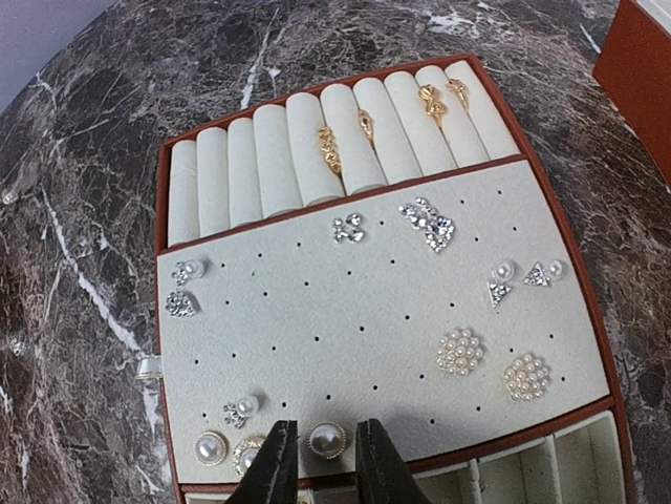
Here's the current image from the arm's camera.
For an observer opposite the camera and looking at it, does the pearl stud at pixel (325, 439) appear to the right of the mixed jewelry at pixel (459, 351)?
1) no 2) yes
2) yes
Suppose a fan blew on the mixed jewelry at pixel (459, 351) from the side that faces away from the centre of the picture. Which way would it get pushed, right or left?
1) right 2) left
2) left
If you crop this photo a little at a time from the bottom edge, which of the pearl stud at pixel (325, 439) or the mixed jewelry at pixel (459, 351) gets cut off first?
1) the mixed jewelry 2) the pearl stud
2) the pearl stud
